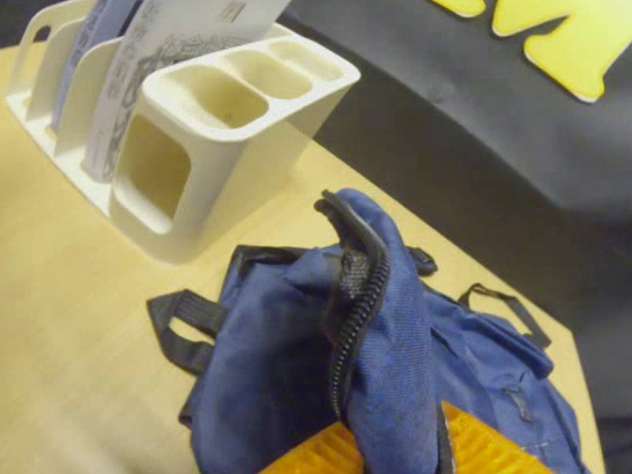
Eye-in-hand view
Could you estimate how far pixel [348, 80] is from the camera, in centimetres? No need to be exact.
39 centimetres.
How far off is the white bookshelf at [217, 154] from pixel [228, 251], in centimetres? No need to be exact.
14 centimetres.
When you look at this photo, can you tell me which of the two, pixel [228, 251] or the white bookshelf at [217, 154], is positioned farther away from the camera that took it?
Pixel [228, 251].
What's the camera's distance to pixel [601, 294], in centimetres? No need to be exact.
56 centimetres.
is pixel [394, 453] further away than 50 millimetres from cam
Yes.
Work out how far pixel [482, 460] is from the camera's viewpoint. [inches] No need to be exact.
3 inches.
